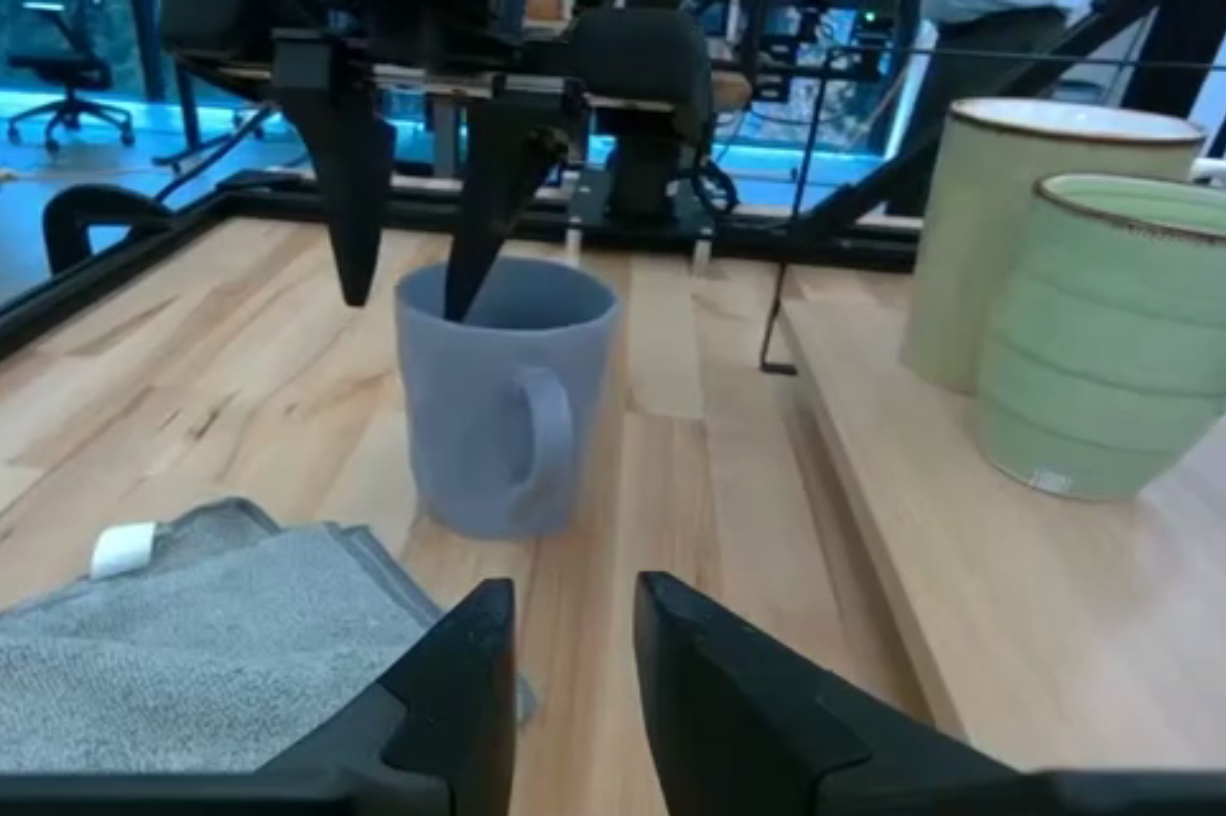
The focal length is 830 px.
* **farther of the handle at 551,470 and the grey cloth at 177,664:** the handle
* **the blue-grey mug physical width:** 7.6 cm
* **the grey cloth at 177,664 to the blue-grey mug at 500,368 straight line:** 14.6 cm
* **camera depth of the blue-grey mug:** 29.8 cm
